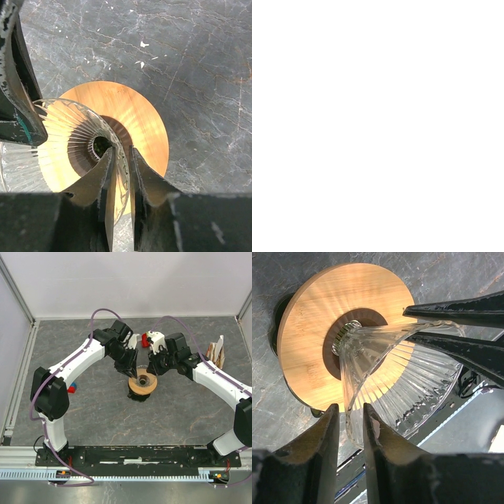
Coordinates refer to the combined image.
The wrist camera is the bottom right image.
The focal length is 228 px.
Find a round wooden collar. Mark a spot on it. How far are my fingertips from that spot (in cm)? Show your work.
Where the fingertips would meet: at (350, 407), depth ~ 14.9 cm
Round wooden collar: at (311, 331), depth ~ 15.1 cm
Ahead = object depth - fingertip depth = 15.1 - 14.9 = 0.2 cm
Right of the fingertips ~ -2.6 cm
Down from the fingertips ~ -5.0 cm
Total distance = sqrt(ahead**2 + right**2 + down**2) = sqrt(0.2**2 + (-2.6)**2 + (-5.0)**2) = 5.6 cm
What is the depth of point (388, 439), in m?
0.086
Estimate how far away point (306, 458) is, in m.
0.062
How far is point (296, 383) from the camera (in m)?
0.164
